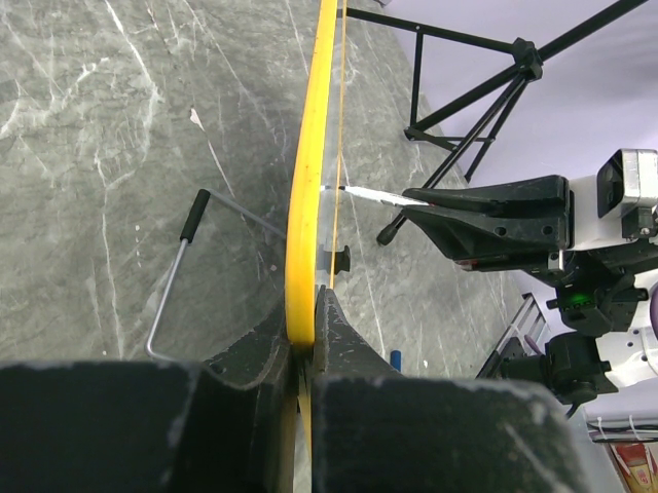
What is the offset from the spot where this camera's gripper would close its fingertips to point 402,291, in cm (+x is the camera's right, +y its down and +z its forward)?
(10.3, 3.7, 37.5)

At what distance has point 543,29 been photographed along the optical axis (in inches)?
28.80

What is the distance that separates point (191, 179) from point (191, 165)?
0.014 meters

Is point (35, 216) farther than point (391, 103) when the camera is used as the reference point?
No

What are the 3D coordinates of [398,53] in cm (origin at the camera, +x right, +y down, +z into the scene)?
(14.6, -40.3, 82.5)

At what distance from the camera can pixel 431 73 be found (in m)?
0.868

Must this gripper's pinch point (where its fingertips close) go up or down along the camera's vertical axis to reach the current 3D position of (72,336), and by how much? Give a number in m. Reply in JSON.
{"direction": "down", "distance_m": 0.037}

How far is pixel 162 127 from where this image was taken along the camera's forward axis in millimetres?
354

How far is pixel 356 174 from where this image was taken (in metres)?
0.547

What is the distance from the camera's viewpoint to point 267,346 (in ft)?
0.296

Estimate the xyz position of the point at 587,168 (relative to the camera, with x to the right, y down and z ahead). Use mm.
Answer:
(484, -149, 741)

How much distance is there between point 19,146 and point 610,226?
42.3 cm

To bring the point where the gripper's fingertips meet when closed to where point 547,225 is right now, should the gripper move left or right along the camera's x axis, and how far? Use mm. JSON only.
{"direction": "right", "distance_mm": 174}

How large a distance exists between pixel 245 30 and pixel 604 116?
633 millimetres

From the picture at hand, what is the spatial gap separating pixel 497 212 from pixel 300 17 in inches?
17.56

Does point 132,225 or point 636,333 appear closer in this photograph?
point 132,225

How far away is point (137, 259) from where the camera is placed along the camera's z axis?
29.7cm

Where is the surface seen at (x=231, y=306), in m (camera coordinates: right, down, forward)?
(-0.081, 0.048, 0.339)

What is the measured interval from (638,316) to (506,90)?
327 mm

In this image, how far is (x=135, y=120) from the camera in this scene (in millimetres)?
336

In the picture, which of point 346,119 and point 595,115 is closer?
point 346,119

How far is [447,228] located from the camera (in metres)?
0.341

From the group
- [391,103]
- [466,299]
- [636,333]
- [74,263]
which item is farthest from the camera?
[391,103]

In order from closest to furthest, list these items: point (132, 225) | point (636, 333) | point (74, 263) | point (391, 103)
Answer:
point (74, 263)
point (132, 225)
point (636, 333)
point (391, 103)

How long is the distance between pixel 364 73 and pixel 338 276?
40.6 cm

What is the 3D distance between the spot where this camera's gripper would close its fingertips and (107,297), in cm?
19.1

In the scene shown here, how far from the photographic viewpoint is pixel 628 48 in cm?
66.7
